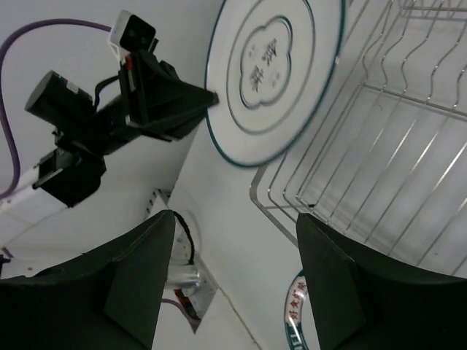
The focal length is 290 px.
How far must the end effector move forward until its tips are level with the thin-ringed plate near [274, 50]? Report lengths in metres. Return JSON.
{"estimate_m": 0.145}
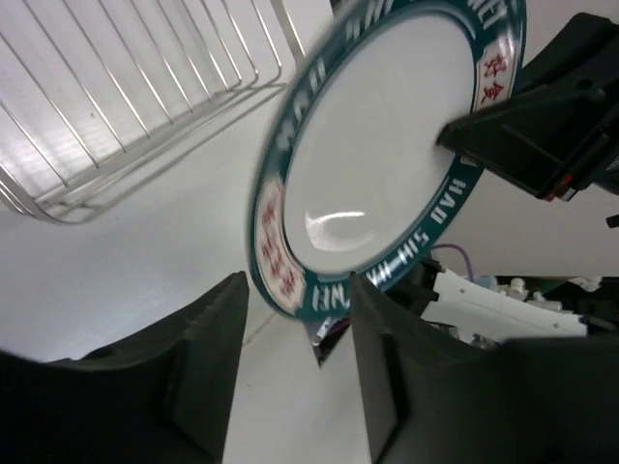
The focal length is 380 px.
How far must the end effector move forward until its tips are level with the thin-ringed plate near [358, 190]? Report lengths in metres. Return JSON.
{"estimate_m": 0.056}
